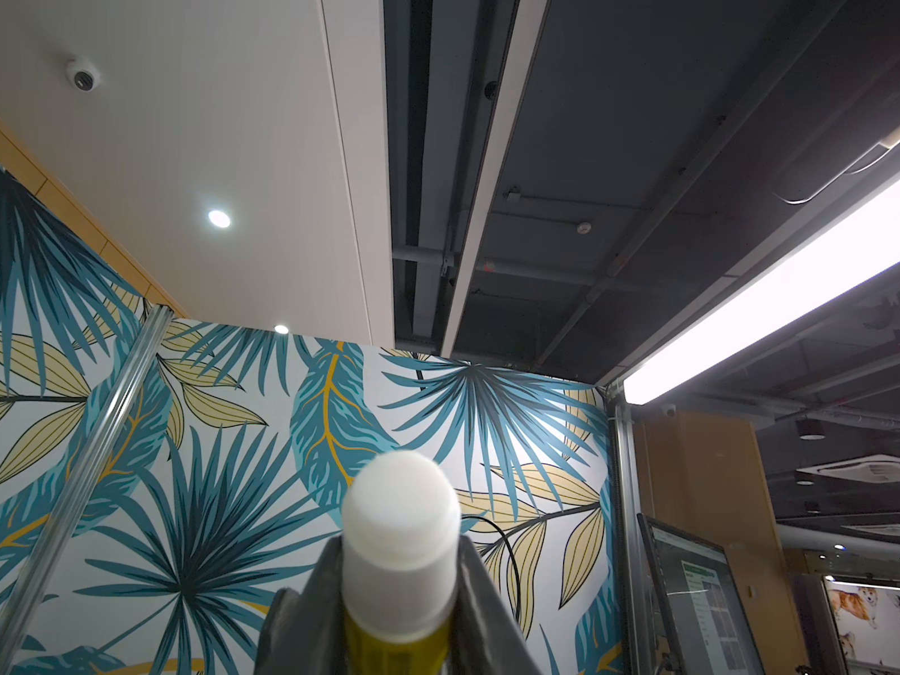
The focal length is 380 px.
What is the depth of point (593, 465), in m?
0.75
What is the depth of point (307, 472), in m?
0.73
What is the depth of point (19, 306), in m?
0.60
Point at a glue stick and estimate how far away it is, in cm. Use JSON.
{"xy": [400, 507], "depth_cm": 6.7}
